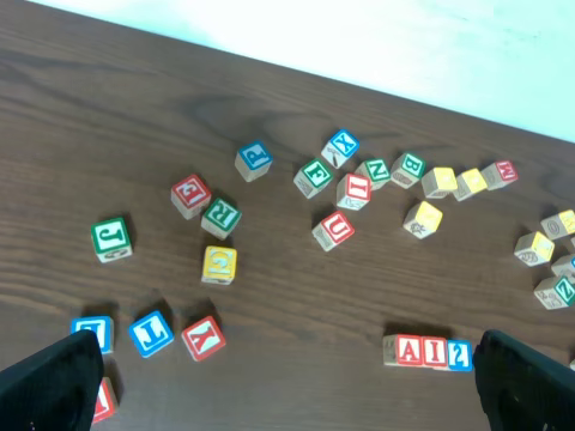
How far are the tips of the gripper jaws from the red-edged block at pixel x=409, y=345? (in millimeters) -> The red-edged block at pixel x=409, y=345 is located 347 mm from the end effector's fingertips.
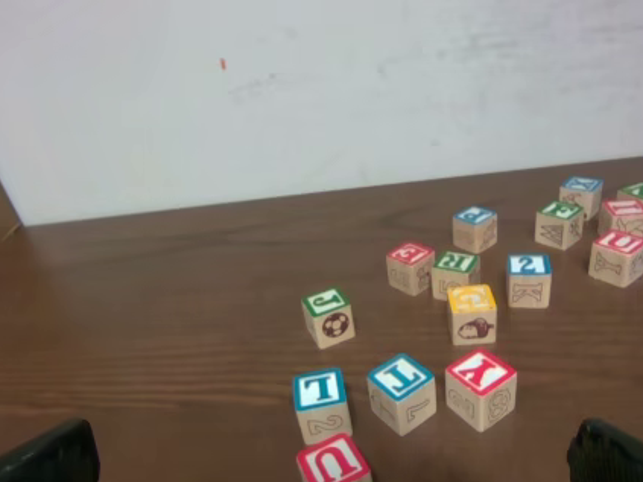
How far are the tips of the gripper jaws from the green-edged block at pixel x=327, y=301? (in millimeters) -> The green-edged block at pixel x=327, y=301 is located 275 mm from the end effector's fingertips.
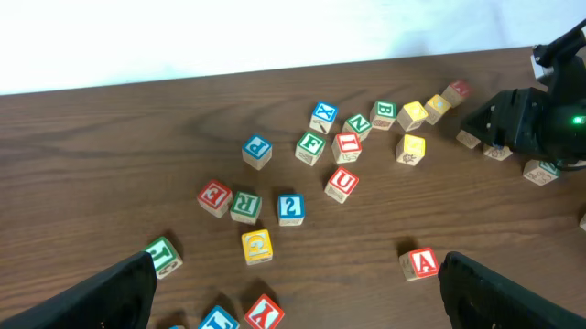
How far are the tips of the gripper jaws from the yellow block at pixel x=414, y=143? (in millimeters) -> The yellow block at pixel x=414, y=143 is located 368 mm from the end effector's fingertips.
